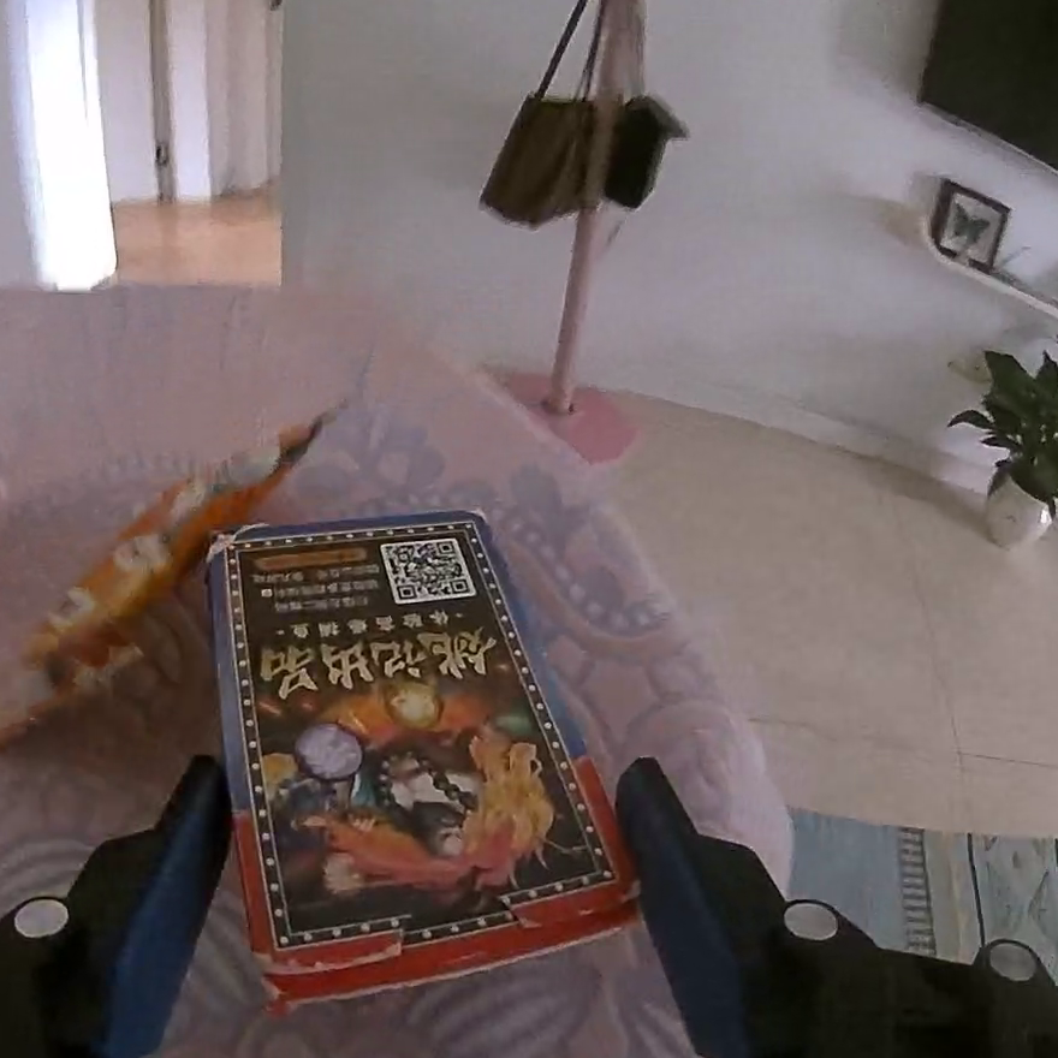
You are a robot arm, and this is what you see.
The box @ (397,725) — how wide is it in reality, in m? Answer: 0.055 m.
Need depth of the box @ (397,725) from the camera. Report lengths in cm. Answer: 12.0 cm.
